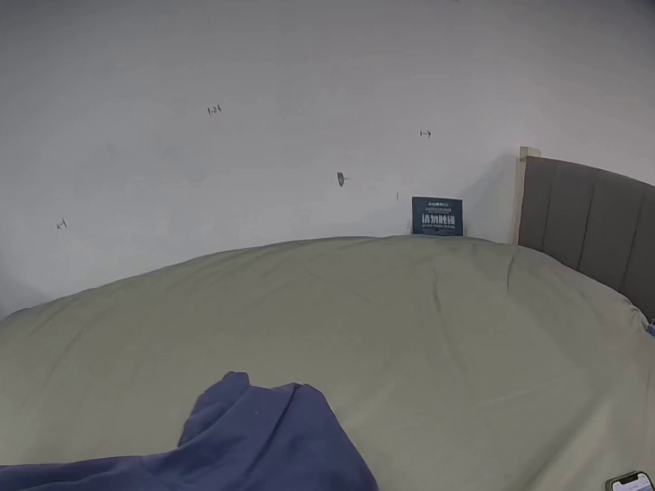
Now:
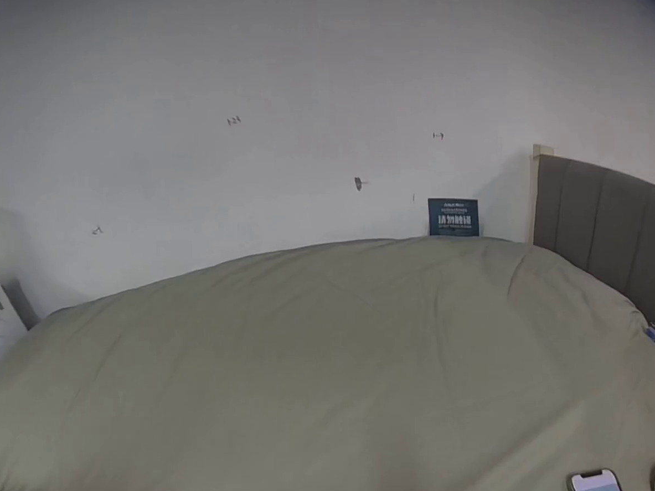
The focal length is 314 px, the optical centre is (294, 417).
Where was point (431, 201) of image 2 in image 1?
[415, 200]
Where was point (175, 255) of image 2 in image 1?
[141, 252]
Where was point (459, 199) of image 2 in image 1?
[444, 198]
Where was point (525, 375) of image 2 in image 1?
[544, 371]
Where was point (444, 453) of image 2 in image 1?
[477, 462]
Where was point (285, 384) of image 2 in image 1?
[272, 383]
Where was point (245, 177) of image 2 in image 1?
[221, 169]
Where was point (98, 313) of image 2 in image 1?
[57, 312]
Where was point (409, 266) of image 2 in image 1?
[398, 261]
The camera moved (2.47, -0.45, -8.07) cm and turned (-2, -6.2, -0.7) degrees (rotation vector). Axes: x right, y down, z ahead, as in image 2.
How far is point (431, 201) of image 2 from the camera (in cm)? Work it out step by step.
Same point in image 1: (415, 200)
Lens distortion: too large to triangulate
Estimated depth ~ 79.4 cm
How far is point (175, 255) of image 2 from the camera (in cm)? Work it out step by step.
Same point in image 1: (141, 252)
Lens distortion: too large to triangulate
Estimated depth ~ 100.7 cm
